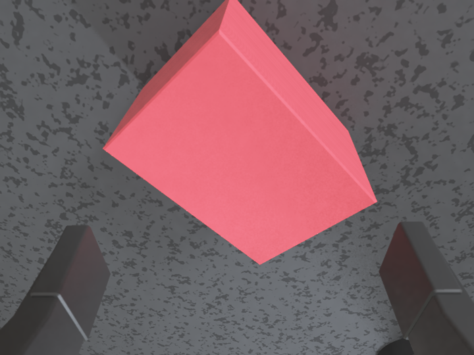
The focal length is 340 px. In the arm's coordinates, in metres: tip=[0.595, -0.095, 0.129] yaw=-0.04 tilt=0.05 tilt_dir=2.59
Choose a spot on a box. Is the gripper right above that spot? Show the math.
Box: at (242, 140)
Spot straight below the gripper: (246, 178)
Offset right in the image ≈ -0.001 m
Offset up in the image ≈ 0.019 m
Image right, in the arm's axes = (cos(yaw), sin(yaw)) = (cos(-0.04), sin(-0.04)) = (0.999, -0.040)
Image up, in the arm's axes = (-sin(yaw), cos(yaw)) = (0.040, 0.999)
Move = offset right * image right + offset up * image up = -0.001 * (0.999, -0.040) + 0.019 * (0.040, 0.999) = (0.000, 0.019) m
Goal = tip + move = (0.595, -0.095) + (0.000, 0.019) = (0.595, -0.076) m
Distance to move = sqrt(0.000^2 + 0.019^2) = 0.019 m
Lined up (within 0.02 m)? 0.019 < 0.02, so yes
